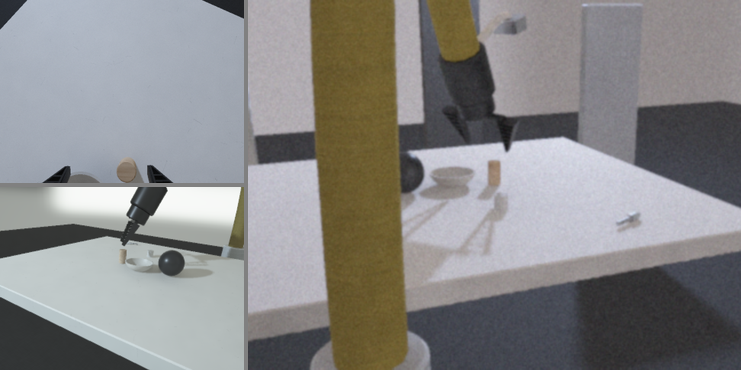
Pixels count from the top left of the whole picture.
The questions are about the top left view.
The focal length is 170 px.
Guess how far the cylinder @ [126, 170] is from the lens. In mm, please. around 190 mm
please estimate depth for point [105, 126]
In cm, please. around 24.3 cm
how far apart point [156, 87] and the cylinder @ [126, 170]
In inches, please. around 4.7 in
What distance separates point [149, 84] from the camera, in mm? around 254 mm
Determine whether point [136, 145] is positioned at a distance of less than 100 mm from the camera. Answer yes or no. no
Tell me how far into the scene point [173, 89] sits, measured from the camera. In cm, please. around 25.0 cm
